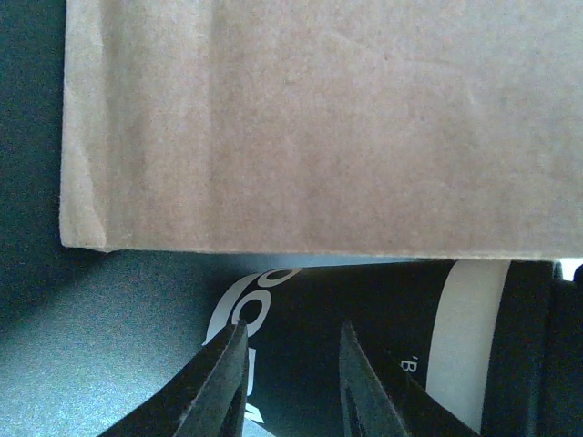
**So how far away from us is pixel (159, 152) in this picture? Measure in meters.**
0.081 m, roughly.

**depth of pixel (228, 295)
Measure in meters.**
About 0.149 m from the camera.

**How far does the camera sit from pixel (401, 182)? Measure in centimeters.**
It's roughly 4.9 cm from the lens.

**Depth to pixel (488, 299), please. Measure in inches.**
Maybe 3.0 in.

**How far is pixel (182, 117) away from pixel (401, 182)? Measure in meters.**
Estimated: 0.050 m.

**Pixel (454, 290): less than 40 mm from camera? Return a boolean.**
False

